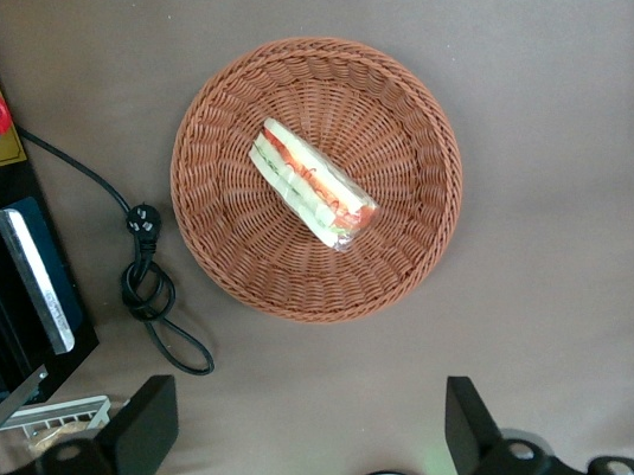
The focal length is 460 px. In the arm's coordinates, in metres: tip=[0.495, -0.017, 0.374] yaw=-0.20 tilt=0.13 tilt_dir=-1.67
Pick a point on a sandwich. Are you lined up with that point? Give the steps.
Sandwich: at (314, 186)
Where the gripper would land: (330, 214)
Offset right in the image ≈ -0.014 m
Offset up in the image ≈ 0.021 m
Image right, in the arm's axes = (cos(yaw), sin(yaw)) = (cos(-0.20), sin(-0.20)) = (0.980, -0.199)
Image up, in the arm's axes = (-sin(yaw), cos(yaw)) = (0.199, 0.980)
Move = offset right * image right + offset up * image up = -0.014 * (0.980, -0.199) + 0.021 * (0.199, 0.980) = (-0.010, 0.023) m
New position = tip + move = (0.495, -0.017) + (-0.010, 0.023) = (0.485, 0.006) m
Length of the move = sqrt((-0.010)^2 + 0.023^2) = 0.025 m
Lined up (within 0.02 m)? 0.025 >= 0.02, so no
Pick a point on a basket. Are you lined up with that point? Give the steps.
Basket: at (229, 248)
Where the gripper would land: (330, 214)
Offset right in the image ≈ -0.116 m
Offset up in the image ≈ -0.063 m
Image right, in the arm's axes = (cos(yaw), sin(yaw)) = (cos(-0.20), sin(-0.20)) = (0.980, -0.199)
Image up, in the arm's axes = (-sin(yaw), cos(yaw)) = (0.199, 0.980)
Move = offset right * image right + offset up * image up = -0.116 * (0.980, -0.199) + (-0.063) * (0.199, 0.980) = (-0.126, -0.039) m
New position = tip + move = (0.495, -0.017) + (-0.126, -0.039) = (0.369, -0.056) m
Length of the move = sqrt((-0.126)^2 + (-0.039)^2) = 0.132 m
Lined up (within 0.02 m)? 0.132 >= 0.02, so no
